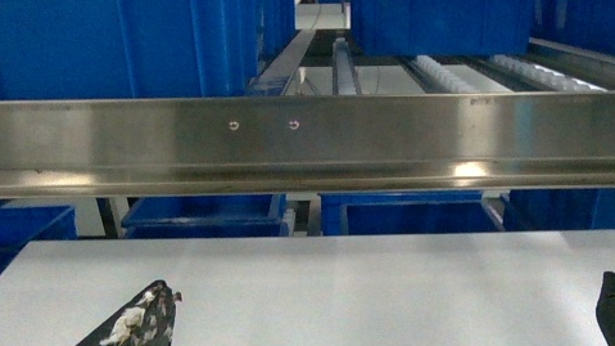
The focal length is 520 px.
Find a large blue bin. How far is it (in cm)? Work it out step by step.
Pixel: (465, 7)
Edge pixels: (352, 7), (532, 7)
Span in the image = 532 - 352 = 180 px
True span ≈ 31.9 cm
Depth = focal length · true span / span in the image = 520 · 31.9 / 180 = 92.2 cm
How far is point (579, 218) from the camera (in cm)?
89.5
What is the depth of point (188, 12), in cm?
45.6
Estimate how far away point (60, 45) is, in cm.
48.0
